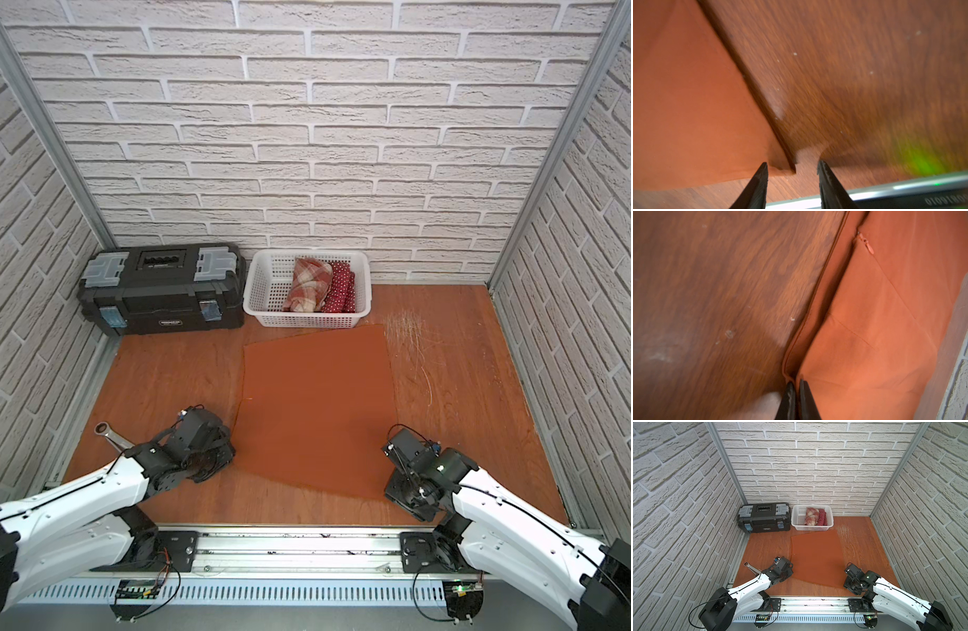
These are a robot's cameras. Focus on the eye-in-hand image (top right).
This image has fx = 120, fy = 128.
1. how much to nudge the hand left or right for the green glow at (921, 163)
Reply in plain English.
85 millimetres to the right.
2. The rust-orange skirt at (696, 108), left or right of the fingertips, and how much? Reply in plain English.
82 millimetres to the left.
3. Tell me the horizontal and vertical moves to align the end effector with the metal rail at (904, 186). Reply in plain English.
85 millimetres to the right and 8 millimetres down.
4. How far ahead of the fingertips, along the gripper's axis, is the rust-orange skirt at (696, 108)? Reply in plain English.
19 millimetres more.
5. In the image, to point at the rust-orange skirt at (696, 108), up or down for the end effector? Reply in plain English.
Up, in the camera frame.
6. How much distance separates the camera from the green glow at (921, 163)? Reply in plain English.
80 millimetres from the camera.
